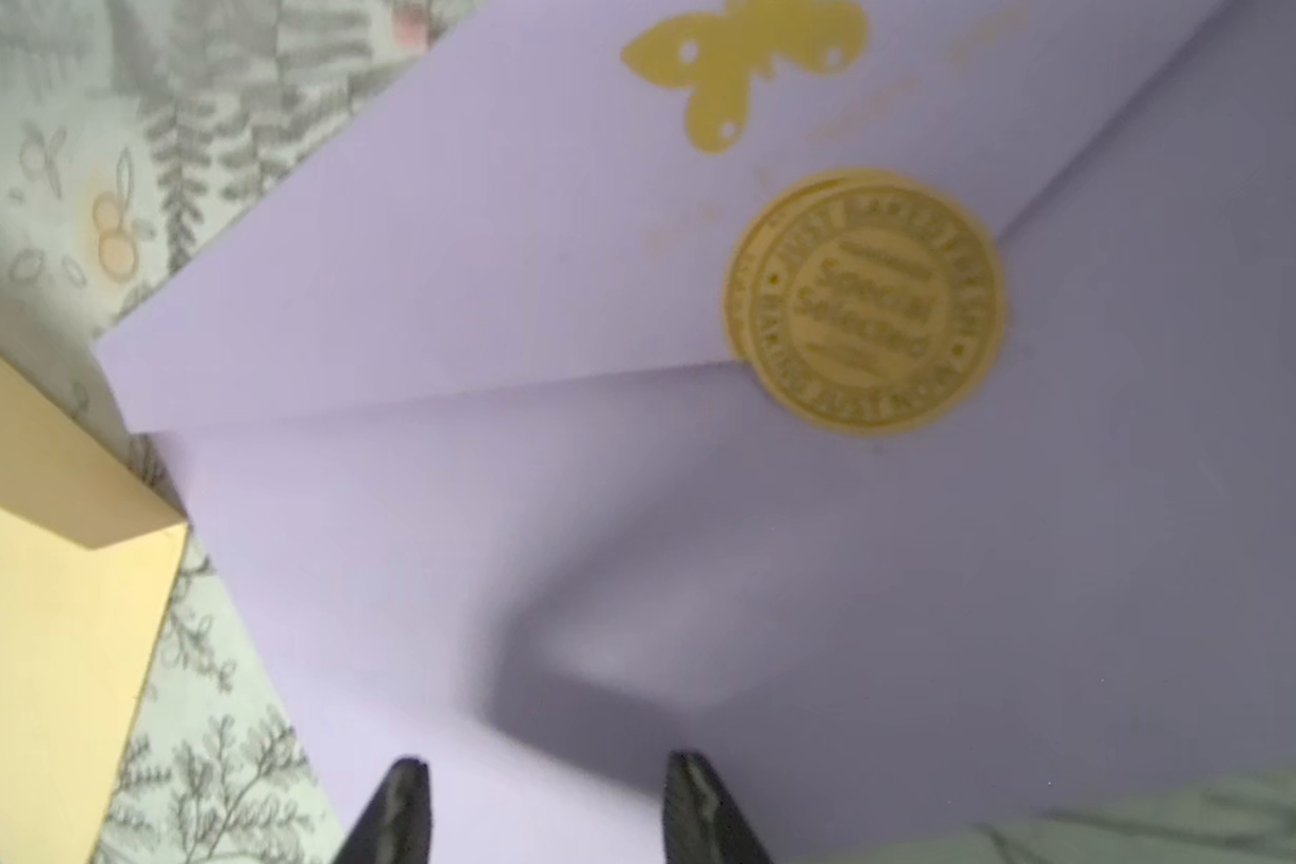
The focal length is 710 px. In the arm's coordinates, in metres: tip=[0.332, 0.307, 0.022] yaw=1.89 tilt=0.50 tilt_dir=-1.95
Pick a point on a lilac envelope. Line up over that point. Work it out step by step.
Lilac envelope: pixel (1214, 552)
Going straight down, the gripper lands at: (572, 760)
Error right in the image: about 0.068 m
Error up in the image: about 0.040 m
Image right, in the arm's axes = (cos(yaw), sin(yaw)) = (cos(1.89), sin(1.89)) = (-0.314, 0.949)
Image up, in the arm's axes = (-sin(yaw), cos(yaw)) = (-0.949, -0.314)
Move = error right * image right + error up * image up = 0.068 * (-0.314, 0.949) + 0.040 * (-0.949, -0.314) = (-0.059, 0.052) m
Goal = tip + move = (0.332, 0.307) + (-0.059, 0.052) = (0.273, 0.359) m
Distance to move = sqrt((-0.059)^2 + 0.052^2) = 0.079 m
Lined up before moving (within 0.02 m)? 0.079 >= 0.02, so no
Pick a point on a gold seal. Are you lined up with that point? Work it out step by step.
Gold seal: pixel (869, 283)
Going straight down, the gripper lands at: (572, 760)
Error right in the image: about 0.035 m
Error up in the image: about 0.064 m
Image right, in the arm's axes = (cos(yaw), sin(yaw)) = (cos(1.89), sin(1.89)) = (-0.314, 0.949)
Image up, in the arm's axes = (-sin(yaw), cos(yaw)) = (-0.949, -0.314)
Move = error right * image right + error up * image up = 0.035 * (-0.314, 0.949) + 0.064 * (-0.949, -0.314) = (-0.072, 0.013) m
Goal = tip + move = (0.332, 0.307) + (-0.072, 0.013) = (0.260, 0.320) m
Distance to move = sqrt((-0.072)^2 + 0.013^2) = 0.073 m
Lined up (within 0.02 m)? 0.073 >= 0.02, so no
